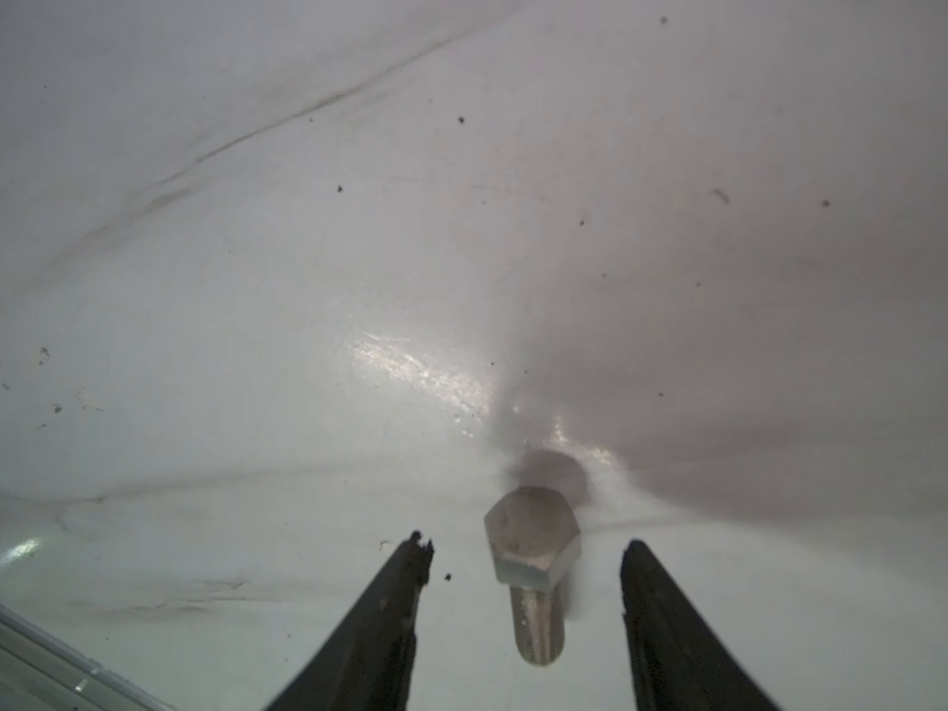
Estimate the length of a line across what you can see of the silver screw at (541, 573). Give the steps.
Physical span ~ 5.0 cm
Opposite edges: (522, 487), (560, 653)
Span in the image = sqrt((560 - 522)**2 + (653 - 487)**2) = 170 px
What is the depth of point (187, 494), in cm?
15.9
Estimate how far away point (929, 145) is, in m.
0.074
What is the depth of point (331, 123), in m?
0.100
